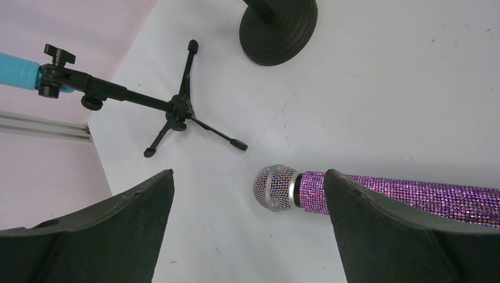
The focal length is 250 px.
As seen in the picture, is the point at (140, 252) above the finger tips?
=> no
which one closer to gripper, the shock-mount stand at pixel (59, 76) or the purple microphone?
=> purple microphone
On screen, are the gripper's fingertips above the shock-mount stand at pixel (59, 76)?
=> no
